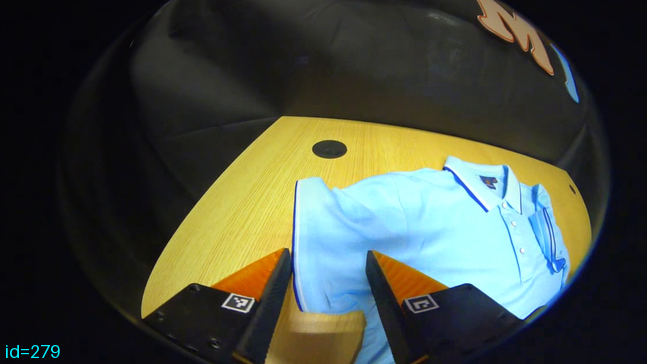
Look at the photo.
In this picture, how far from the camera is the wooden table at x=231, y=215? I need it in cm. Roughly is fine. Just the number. 17
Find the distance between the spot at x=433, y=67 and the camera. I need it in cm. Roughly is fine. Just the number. 23
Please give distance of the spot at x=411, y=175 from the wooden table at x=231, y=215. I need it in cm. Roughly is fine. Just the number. 23
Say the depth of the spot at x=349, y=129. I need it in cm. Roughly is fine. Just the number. 34
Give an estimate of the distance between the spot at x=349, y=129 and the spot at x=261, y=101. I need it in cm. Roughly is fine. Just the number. 20
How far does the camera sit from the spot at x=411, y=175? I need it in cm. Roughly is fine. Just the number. 23
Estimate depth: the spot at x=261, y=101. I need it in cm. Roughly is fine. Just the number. 35
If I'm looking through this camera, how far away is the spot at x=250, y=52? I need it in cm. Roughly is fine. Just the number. 26
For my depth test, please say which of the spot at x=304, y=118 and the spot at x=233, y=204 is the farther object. spot at x=304, y=118
